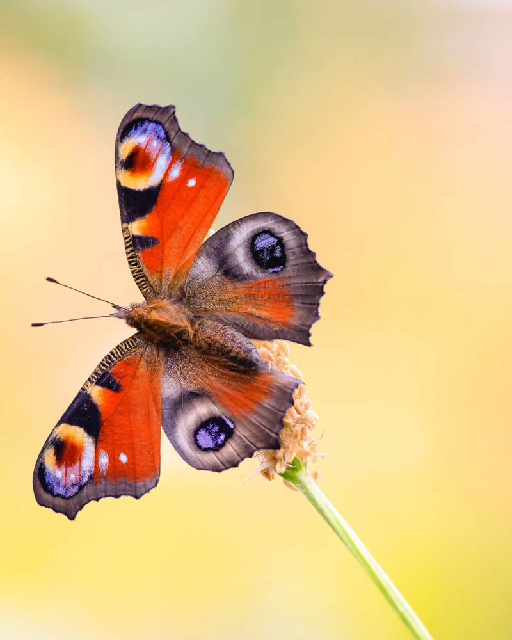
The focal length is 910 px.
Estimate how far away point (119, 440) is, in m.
0.129
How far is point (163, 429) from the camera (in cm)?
12.9
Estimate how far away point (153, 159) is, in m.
0.135
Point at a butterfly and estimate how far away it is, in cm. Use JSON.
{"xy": [184, 328], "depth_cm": 13.4}
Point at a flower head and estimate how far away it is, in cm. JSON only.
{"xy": [291, 422], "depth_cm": 12.0}
